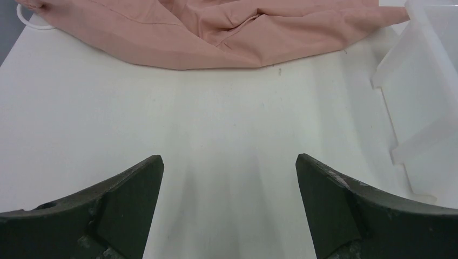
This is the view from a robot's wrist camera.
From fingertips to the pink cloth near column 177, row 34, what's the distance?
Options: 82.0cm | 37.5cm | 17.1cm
17.1cm
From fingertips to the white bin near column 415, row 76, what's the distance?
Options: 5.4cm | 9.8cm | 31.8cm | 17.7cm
17.7cm
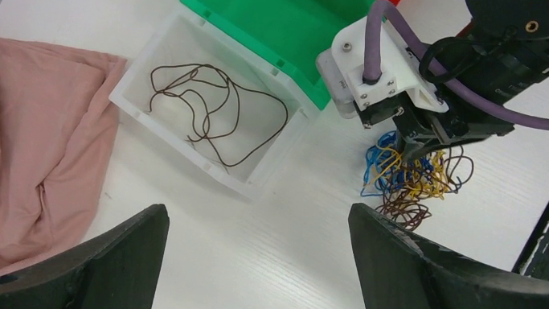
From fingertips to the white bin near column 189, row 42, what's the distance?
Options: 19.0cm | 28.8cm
28.8cm
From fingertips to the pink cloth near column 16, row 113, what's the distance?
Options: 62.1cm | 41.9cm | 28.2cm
41.9cm
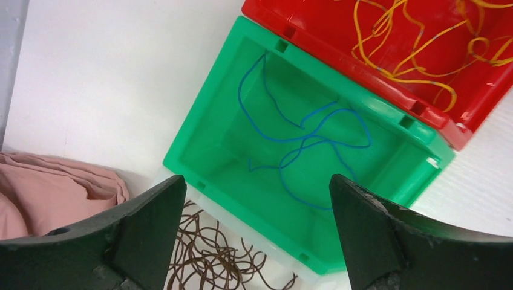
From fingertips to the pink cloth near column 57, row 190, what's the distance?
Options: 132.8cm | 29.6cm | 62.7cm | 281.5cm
29.6cm
